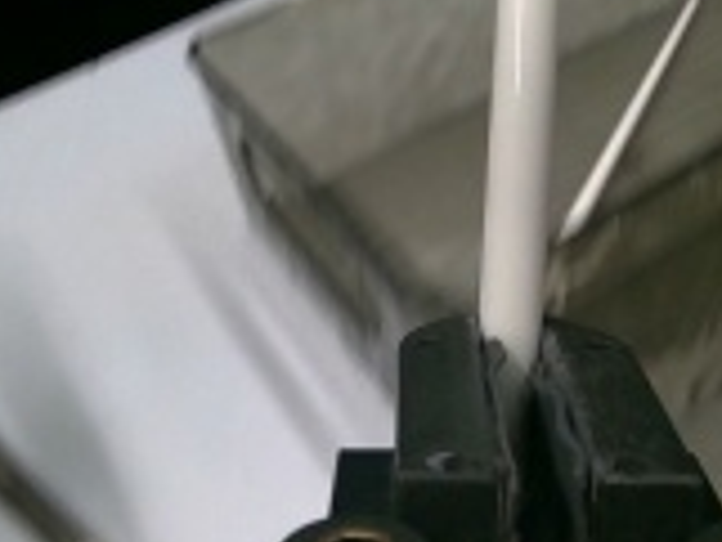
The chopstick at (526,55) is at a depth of 9.2 cm.
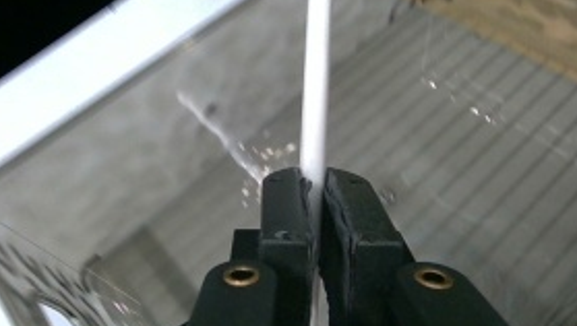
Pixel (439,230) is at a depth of 19.6 cm.
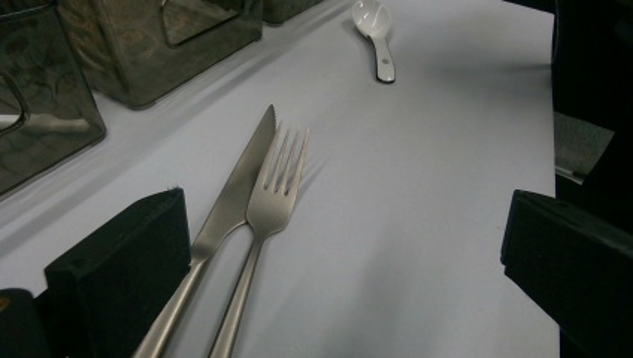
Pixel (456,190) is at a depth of 20.5 cm.
